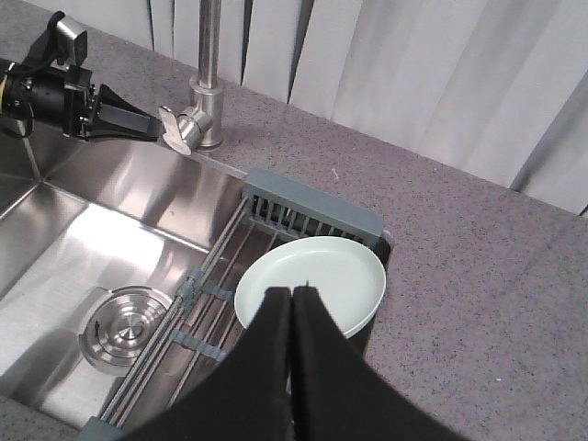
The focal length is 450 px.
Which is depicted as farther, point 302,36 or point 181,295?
point 302,36

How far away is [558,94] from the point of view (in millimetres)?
562

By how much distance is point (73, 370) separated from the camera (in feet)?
1.991

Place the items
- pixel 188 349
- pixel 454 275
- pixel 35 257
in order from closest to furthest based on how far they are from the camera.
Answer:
pixel 188 349 < pixel 454 275 < pixel 35 257

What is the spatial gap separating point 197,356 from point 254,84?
1.370 feet

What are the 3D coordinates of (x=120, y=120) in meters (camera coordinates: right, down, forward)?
(-0.182, -0.090, 0.476)

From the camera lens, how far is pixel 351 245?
582 millimetres

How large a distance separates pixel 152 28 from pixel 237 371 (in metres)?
0.741

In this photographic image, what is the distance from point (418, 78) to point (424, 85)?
0.013 meters

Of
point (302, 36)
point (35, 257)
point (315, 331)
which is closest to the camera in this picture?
point (315, 331)

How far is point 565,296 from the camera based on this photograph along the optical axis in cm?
57.0

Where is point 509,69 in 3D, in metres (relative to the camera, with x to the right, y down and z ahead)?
(0.266, -0.171, 0.571)

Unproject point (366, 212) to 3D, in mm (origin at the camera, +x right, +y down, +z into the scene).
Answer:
(93, 8, 598)

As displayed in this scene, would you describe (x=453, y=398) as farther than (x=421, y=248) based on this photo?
No

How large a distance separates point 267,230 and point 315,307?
541 mm

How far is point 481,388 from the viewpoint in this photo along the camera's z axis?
47.2 centimetres

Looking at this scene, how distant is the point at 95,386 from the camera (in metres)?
0.598

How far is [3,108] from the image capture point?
428 millimetres

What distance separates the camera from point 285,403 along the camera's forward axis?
0.068 m

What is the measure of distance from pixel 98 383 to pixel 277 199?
13.28 inches

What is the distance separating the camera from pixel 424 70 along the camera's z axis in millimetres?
605

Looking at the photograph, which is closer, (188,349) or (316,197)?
(188,349)

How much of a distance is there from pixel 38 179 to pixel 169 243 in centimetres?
25.4
